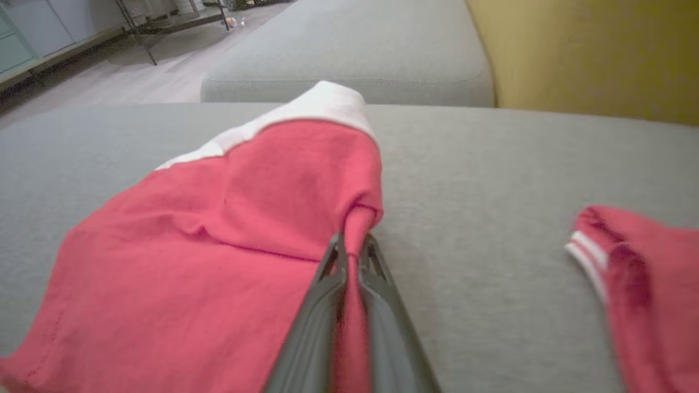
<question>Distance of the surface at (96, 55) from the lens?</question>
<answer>77.2 in</answer>
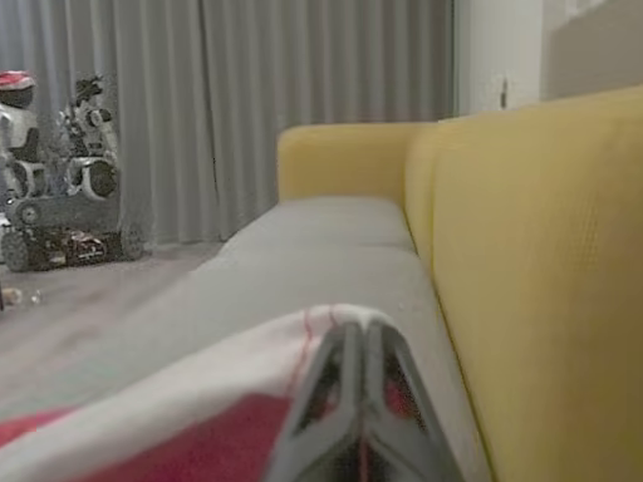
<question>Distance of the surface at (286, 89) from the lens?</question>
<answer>144.8 in</answer>
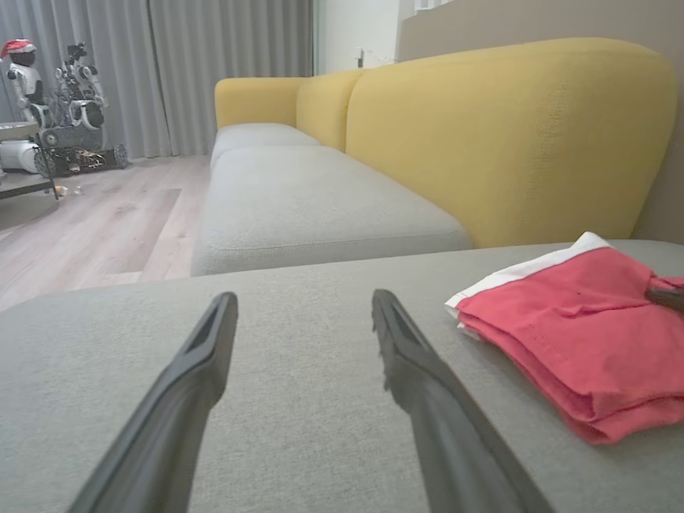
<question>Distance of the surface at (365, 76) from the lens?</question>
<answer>57.4 in</answer>
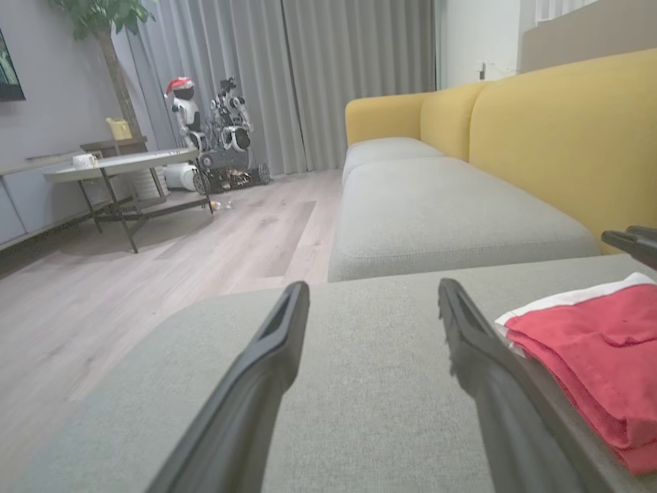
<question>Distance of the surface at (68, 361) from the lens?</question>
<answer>41.8 in</answer>
